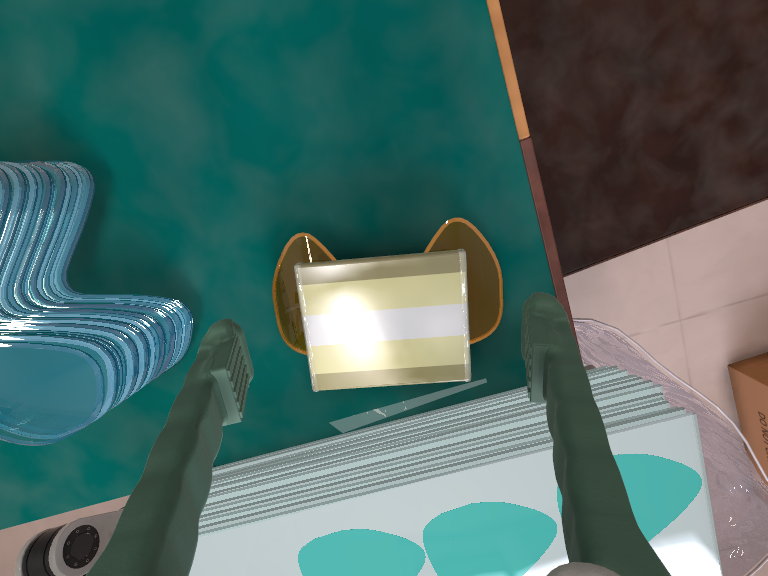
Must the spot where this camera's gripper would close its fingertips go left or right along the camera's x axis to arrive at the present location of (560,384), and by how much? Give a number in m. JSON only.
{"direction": "right", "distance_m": 0.054}

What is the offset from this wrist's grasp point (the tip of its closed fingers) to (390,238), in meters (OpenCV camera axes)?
(0.005, -0.054, 0.063)

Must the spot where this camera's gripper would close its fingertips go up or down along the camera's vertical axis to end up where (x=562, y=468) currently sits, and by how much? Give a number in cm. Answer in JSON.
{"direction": "down", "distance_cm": 2.4}

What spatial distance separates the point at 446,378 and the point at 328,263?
0.098 metres

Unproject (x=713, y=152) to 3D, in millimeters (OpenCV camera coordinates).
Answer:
(432, -178, 492)

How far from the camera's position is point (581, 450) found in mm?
89

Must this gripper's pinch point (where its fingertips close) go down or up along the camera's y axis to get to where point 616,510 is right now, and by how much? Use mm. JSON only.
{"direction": "down", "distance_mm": 21}

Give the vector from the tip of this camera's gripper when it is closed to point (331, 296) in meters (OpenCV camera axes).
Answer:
(-0.030, -0.018, 0.042)

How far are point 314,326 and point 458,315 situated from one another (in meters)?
0.085

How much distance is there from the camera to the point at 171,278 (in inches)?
9.88

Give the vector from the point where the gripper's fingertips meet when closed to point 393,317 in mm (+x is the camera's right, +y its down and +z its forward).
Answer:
(6, -5, 43)

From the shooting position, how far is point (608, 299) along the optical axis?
100.2 centimetres

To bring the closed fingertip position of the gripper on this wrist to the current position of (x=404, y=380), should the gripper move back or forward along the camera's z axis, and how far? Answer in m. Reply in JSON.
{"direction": "forward", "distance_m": 0.052}

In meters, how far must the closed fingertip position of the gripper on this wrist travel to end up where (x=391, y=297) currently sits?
0.044

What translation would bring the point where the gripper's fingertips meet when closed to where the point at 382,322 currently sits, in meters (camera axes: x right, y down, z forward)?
(0.000, -0.002, 0.044)

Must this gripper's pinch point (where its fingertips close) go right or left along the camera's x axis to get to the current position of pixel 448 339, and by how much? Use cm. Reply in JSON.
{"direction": "right", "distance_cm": 3.9}

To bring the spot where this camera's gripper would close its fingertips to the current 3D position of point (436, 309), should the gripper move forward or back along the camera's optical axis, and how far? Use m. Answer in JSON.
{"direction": "forward", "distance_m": 0.041}

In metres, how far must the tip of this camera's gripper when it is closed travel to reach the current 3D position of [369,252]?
0.081

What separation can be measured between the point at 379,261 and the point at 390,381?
74 mm

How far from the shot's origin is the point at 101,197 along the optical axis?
0.240 metres
